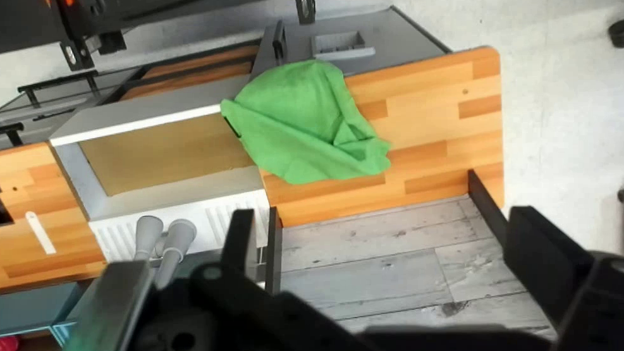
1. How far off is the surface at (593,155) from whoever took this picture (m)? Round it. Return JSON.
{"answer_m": 1.39}
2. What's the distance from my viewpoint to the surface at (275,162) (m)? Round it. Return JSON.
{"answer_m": 0.73}
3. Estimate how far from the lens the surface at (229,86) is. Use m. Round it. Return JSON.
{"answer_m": 0.81}
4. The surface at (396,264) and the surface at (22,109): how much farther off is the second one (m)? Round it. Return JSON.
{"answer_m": 0.42}
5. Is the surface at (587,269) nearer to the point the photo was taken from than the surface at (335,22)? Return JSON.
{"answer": true}
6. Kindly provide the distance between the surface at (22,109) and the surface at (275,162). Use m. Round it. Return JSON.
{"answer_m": 0.74}
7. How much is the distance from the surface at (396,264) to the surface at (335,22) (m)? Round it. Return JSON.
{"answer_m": 0.67}
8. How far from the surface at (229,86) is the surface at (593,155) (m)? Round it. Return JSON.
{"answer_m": 1.14}
